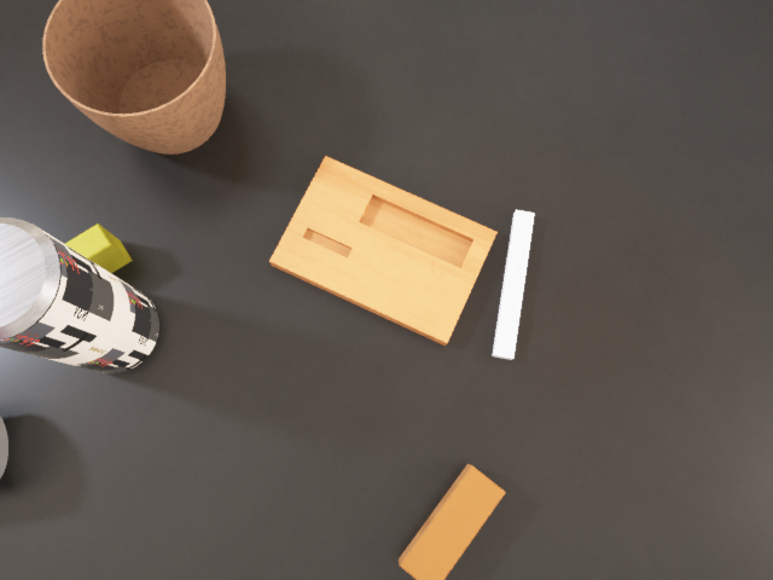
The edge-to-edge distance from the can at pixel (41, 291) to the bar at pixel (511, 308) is 0.201 m.
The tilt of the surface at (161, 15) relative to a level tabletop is 80°.
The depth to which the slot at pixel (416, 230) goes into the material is 0.006 m.
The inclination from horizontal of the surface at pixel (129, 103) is 0°.
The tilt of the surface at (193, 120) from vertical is 8°.
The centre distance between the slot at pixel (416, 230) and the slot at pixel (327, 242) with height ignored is 0.055 m.
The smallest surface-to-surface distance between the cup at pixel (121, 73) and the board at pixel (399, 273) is 0.069 m.
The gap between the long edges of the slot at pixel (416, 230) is 0.020 m.
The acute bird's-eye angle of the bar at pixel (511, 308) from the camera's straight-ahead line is 8°.
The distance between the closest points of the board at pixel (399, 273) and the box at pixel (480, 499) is 0.070 m.
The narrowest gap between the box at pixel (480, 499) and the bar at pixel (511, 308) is 0.065 m.
